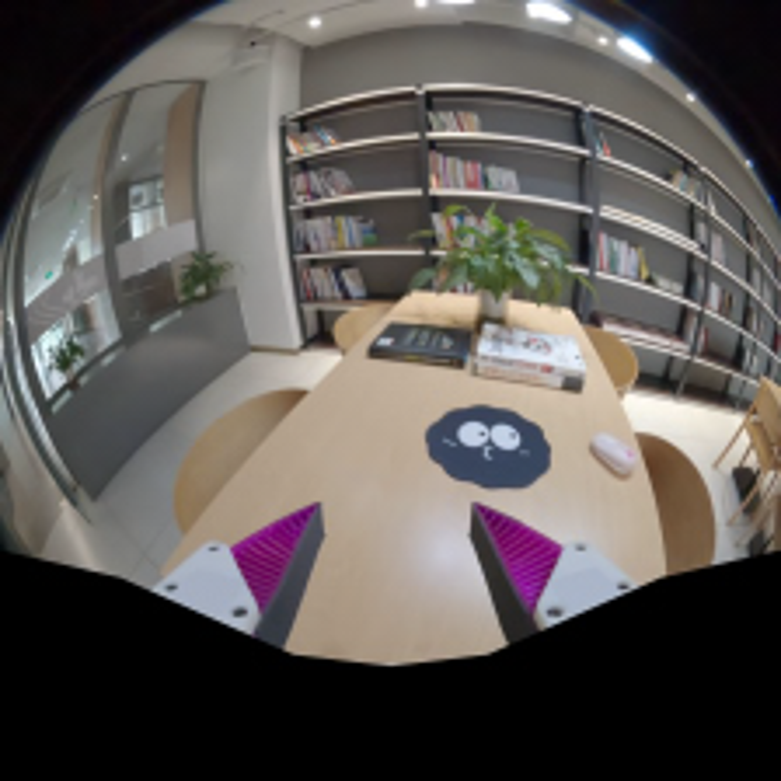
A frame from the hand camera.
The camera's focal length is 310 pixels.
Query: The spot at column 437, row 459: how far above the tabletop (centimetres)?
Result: 0.0
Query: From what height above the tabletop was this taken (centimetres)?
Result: 36.1
